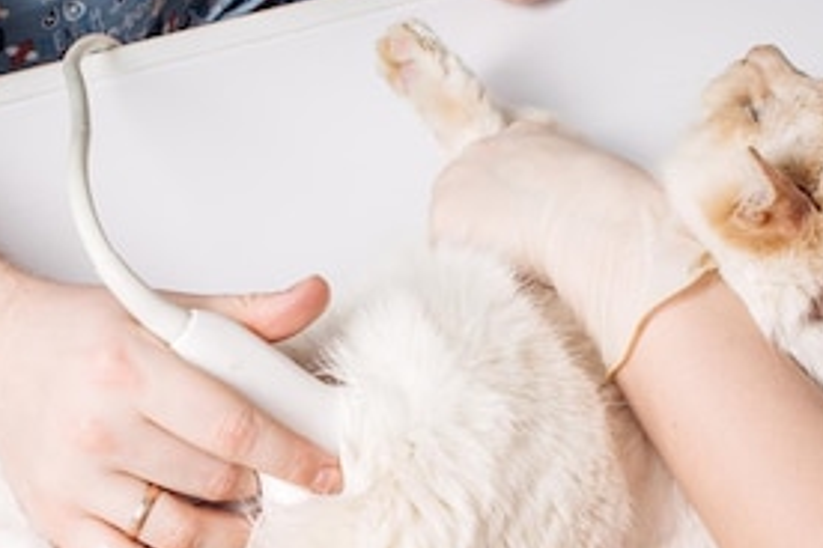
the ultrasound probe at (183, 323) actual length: 0.180 m
